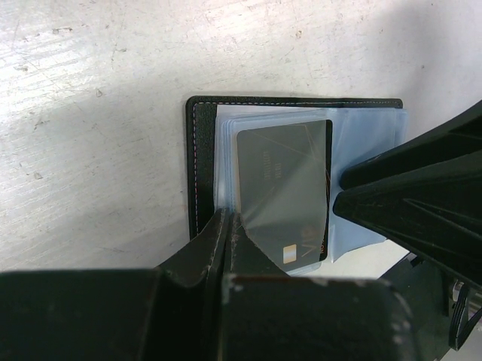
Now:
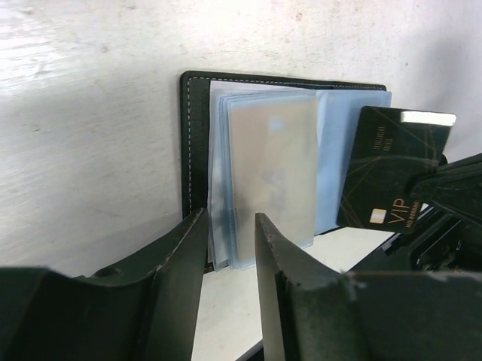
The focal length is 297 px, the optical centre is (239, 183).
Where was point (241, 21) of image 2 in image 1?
[237, 47]
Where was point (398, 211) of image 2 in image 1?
hidden
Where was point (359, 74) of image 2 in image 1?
[369, 84]
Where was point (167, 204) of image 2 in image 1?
[173, 236]
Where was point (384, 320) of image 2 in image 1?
on the gripper
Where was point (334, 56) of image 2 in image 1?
[339, 70]
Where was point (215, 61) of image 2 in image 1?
[212, 90]
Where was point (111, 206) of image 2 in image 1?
[117, 242]
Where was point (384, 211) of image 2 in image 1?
hidden
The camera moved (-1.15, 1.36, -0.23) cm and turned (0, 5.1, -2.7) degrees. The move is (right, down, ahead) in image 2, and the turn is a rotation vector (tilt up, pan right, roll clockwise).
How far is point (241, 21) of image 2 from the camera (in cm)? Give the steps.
Same point in image 1: (237, 47)
Lens distortion: small
Corrected for the turn = (237, 47) rotated by (0, -5.1, 2.7) degrees = (217, 46)
Parallax in y = 46 − 21 = 25 px
Pixels from centre = 46 − 183 = -137 px
Depth = (focal length × move down − pixels from centre × move ahead) ÷ parallax = (297 × 1.36 − (-137) × (-0.23)) ÷ 25 = (403.92 − 31.51) ÷ 25 = 372.41 ÷ 25 = 14.9 cm
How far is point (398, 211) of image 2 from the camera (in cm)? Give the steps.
Same point in image 1: hidden, so can't triangulate
Depth ≈ 19.8 cm
